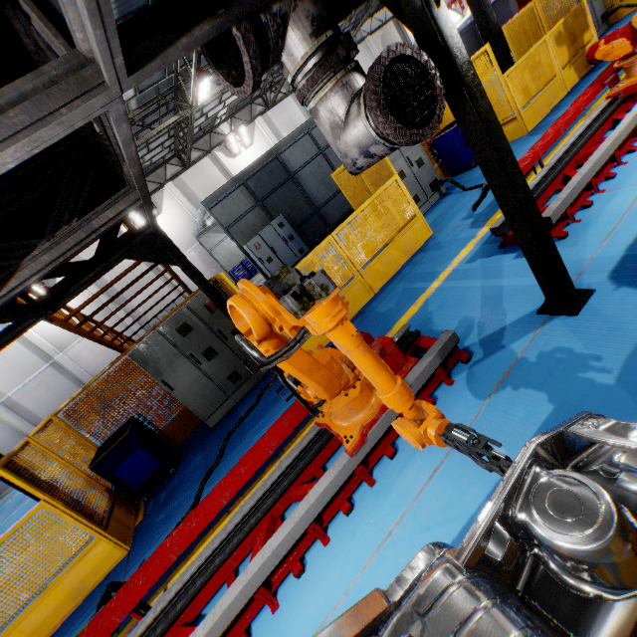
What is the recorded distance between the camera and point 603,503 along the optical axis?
1.07 m

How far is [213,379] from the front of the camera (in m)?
6.52

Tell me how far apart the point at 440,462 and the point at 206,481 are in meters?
3.88

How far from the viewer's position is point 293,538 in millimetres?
2773

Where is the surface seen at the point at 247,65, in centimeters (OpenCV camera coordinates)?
(-46, -164, 206)

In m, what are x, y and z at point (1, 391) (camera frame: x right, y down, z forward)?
(-18.18, 4.20, 18.27)

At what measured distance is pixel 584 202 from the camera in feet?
13.7

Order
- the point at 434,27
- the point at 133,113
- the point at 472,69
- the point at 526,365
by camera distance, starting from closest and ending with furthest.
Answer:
the point at 434,27 → the point at 472,69 → the point at 526,365 → the point at 133,113

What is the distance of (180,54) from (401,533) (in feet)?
11.6

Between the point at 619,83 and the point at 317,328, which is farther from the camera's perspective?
the point at 619,83

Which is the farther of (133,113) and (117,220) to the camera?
(133,113)

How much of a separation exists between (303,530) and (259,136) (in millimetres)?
25537

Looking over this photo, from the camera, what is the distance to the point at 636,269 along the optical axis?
2.98 meters

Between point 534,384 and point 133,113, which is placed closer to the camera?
point 534,384

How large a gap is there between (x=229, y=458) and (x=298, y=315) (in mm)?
4299

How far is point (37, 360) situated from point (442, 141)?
23.6m

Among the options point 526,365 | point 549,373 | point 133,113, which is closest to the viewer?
point 549,373

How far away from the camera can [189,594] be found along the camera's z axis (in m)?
3.04

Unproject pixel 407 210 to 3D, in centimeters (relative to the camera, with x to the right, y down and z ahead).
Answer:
(187, -226, 667)

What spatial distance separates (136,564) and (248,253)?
11287 millimetres

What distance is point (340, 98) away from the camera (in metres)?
2.30

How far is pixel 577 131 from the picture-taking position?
17.0ft

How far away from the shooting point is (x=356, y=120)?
7.30 feet
